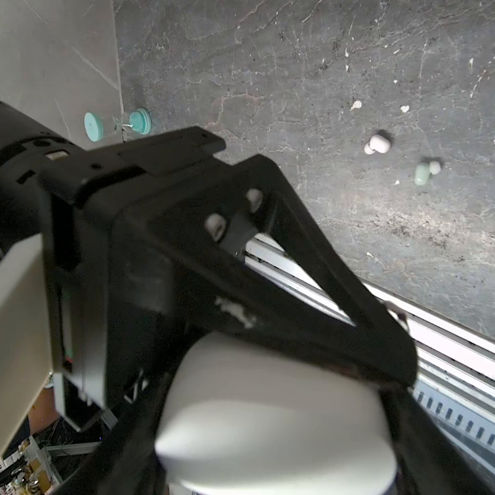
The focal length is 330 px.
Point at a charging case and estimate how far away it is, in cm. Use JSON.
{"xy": [274, 416], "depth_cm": 6.9}
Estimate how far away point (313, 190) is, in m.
0.421
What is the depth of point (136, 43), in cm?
56.0
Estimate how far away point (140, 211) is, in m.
0.082
